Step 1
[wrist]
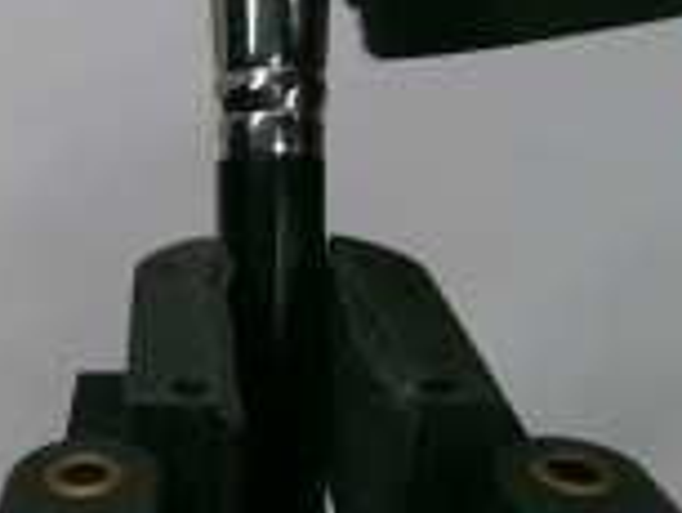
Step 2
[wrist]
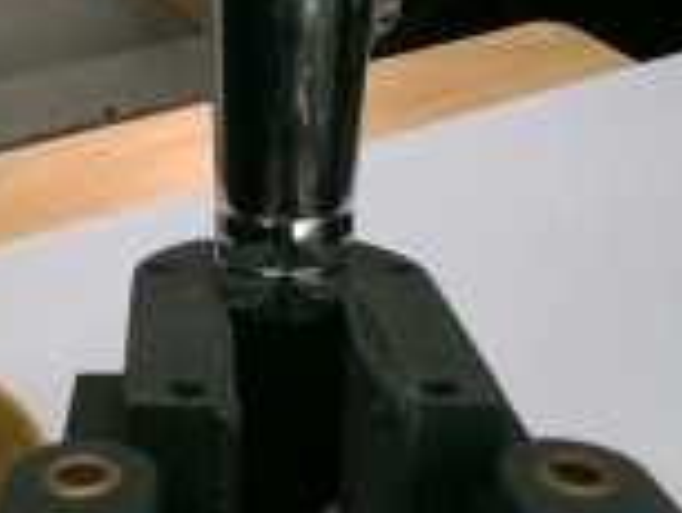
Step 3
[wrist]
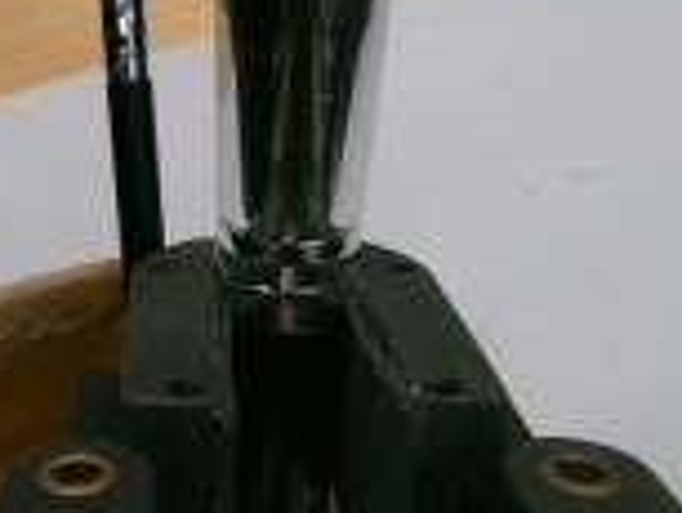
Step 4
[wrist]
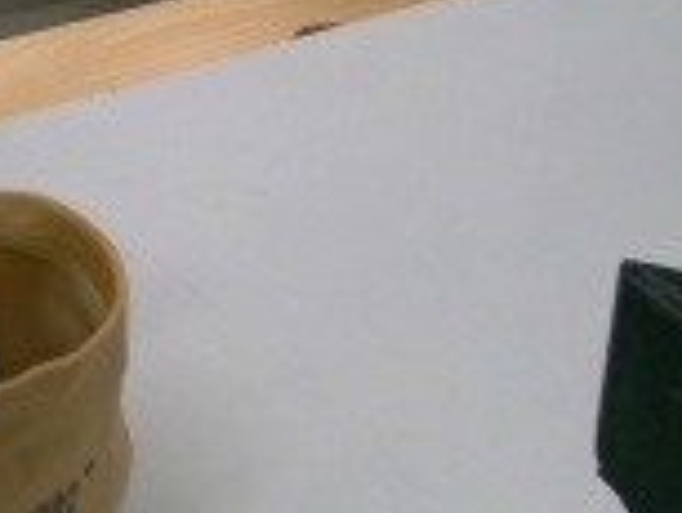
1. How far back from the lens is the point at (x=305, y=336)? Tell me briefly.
Depth: 319mm.
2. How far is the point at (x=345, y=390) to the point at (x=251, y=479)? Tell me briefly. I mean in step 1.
Roughly 12mm in a straight line.
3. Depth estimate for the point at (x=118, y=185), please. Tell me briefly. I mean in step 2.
The depth is 478mm.
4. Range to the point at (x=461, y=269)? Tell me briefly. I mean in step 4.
I'd estimate 358mm.
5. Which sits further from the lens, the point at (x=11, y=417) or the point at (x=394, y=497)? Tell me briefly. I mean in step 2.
The point at (x=11, y=417), by depth.
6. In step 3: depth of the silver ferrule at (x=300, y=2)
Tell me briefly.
84mm.
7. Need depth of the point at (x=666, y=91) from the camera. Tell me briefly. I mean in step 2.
About 595mm from the camera.
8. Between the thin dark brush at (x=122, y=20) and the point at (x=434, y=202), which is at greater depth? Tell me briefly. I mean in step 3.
That would be the point at (x=434, y=202).
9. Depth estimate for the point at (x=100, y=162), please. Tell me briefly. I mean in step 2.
It's about 491mm away.
